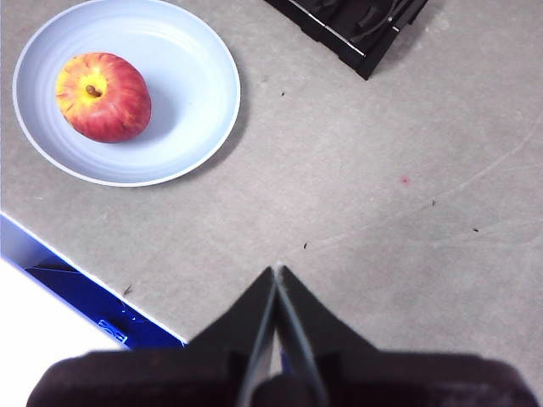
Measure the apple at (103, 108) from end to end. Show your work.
Physical size: about 7.1 cm
Endpoints: (103, 52), (103, 142)
Size in the image = 142 - 52 = 90 px
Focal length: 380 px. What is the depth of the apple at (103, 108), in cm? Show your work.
Distance from the camera = focal length * physical size / size in the image = 380 * 7.1 / 90 = 30.0 cm
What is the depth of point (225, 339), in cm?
8.3
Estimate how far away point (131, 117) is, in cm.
31.2
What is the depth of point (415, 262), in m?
0.38
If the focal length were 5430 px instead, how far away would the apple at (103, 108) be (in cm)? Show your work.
Distance from the camera = focal length * physical size / size in the image = 5430 * 7.1 / 90 = 428.4 cm
